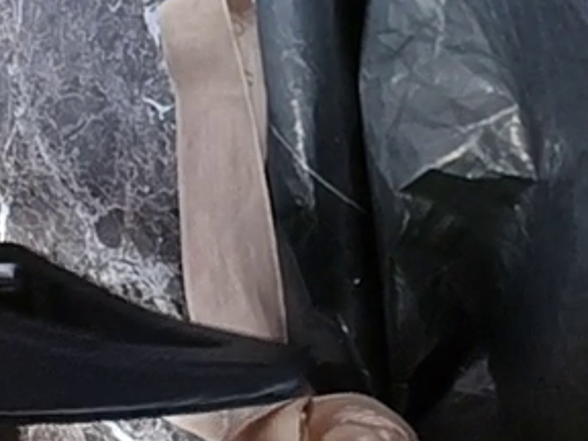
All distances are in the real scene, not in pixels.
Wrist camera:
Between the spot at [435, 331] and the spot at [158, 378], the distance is 2.2 in.
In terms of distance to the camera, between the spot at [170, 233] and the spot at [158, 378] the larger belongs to the spot at [170, 233].
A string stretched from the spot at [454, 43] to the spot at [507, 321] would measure 1.9 in.
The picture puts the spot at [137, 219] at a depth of 10.3 in.
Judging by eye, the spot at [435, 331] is 5.2 in from the camera.
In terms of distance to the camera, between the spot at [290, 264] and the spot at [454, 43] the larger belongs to the spot at [290, 264].
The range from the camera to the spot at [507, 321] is 4.4 in.
